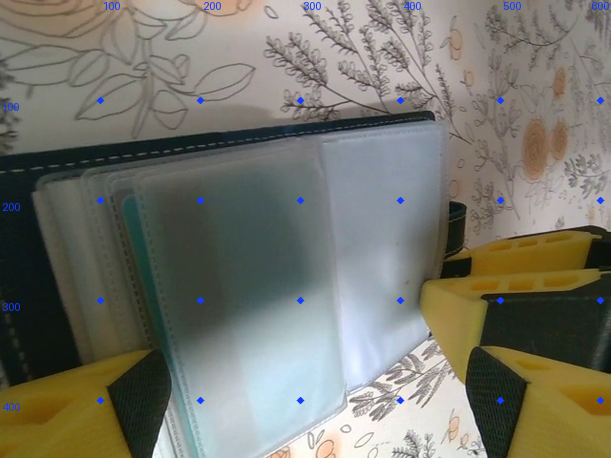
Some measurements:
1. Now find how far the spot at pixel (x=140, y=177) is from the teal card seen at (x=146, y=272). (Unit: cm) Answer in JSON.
{"estimate_cm": 2.3}
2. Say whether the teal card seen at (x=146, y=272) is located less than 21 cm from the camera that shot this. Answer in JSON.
{"estimate": true}
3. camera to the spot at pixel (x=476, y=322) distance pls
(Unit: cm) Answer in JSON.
{"estimate_cm": 12.5}
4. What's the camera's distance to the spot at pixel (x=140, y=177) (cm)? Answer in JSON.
{"estimate_cm": 8.6}
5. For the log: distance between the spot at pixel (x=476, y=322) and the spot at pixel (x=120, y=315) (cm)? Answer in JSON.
{"estimate_cm": 10.9}
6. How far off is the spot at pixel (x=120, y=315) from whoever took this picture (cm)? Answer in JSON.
{"estimate_cm": 8.9}
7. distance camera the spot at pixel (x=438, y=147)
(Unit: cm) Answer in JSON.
{"estimate_cm": 15.5}
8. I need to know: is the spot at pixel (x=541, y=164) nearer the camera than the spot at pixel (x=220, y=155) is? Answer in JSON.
{"estimate": false}
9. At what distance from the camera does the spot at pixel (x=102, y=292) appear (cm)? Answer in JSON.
{"estimate_cm": 8.6}
